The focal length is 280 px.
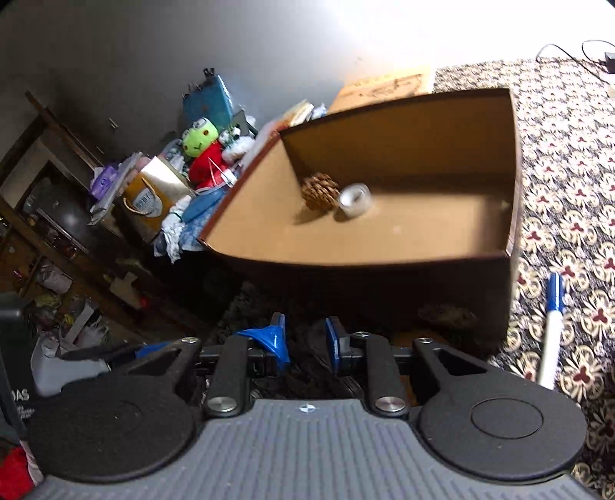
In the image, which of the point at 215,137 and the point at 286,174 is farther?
the point at 215,137

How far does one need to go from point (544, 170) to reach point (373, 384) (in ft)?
1.026

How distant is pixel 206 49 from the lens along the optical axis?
2.209 ft

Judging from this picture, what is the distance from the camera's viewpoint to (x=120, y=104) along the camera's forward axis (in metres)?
1.042

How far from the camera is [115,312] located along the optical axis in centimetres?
186.5

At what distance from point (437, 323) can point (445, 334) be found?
2.9cm

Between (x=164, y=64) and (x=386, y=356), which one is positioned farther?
(x=164, y=64)

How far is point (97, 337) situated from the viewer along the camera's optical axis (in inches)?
57.02

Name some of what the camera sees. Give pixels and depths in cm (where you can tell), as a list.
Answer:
- open cardboard box [384, 253]: 28.7 cm
- blue-capped white pen [552, 330]
- brown pinecone [319, 190]: 35.0 cm
- clear tape roll [355, 199]

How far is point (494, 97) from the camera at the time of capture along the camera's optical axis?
0.192m

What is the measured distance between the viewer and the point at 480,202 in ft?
0.831

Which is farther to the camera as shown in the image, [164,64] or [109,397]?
[164,64]

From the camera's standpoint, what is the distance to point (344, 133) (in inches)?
13.12

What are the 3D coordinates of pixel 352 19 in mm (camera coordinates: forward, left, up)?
(479, -100, 515)

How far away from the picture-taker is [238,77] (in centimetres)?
73.7

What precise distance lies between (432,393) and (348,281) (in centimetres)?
11.7

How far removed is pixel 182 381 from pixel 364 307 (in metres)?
0.167

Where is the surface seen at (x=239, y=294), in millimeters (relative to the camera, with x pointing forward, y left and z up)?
(380, 93, -59)
